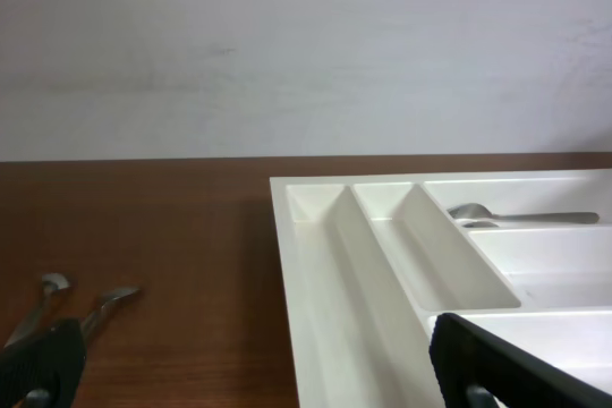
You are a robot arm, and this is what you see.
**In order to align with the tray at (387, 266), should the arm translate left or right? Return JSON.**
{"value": "right"}

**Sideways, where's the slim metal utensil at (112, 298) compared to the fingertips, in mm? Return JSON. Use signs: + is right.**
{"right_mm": -136}

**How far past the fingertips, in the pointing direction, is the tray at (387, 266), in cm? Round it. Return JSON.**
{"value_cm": 18}

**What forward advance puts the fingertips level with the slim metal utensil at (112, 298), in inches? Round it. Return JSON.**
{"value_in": 8}

